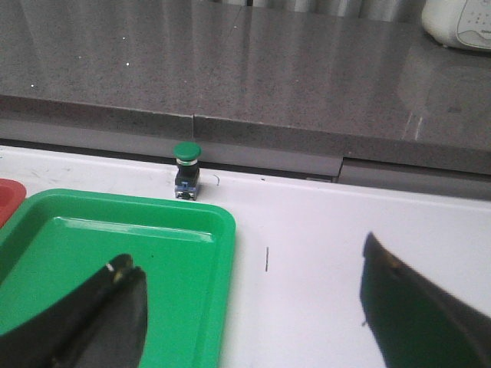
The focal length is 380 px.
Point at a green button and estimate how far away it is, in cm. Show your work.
Pixel: (186, 151)
Edge pixels: (173, 151), (200, 151)
Size in pixels = 200 - 173 = 27 px
True size ≈ 3.5 cm
Depth = focal length · true size / size in pixels = 380 · 3.5 / 27 = 49.3 cm
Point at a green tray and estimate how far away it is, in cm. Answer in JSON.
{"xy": [64, 233], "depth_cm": 46.5}
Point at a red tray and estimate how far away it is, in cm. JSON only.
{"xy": [12, 191], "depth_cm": 47.6}
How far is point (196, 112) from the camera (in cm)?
54.6
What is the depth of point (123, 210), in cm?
47.9
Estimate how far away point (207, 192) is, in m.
0.554
